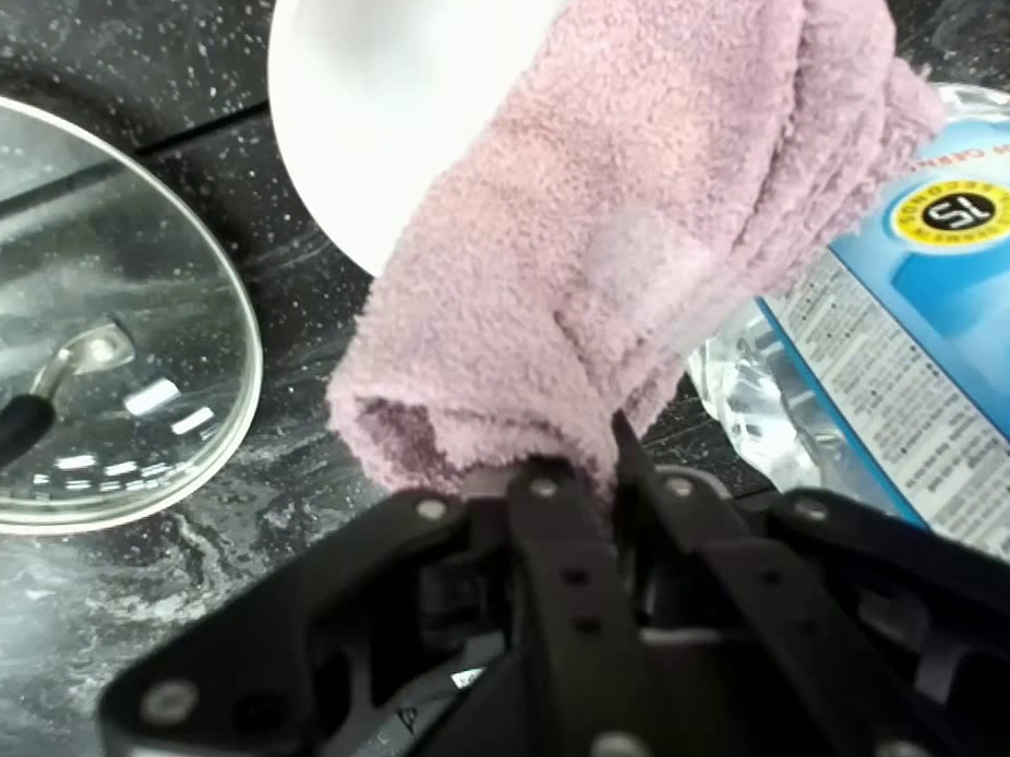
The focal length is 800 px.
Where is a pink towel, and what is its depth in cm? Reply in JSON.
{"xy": [718, 111], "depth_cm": 15.6}
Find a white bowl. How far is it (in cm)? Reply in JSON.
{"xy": [403, 46], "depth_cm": 19.2}
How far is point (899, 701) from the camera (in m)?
0.07
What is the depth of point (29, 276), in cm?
25.0
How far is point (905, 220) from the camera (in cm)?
18.6
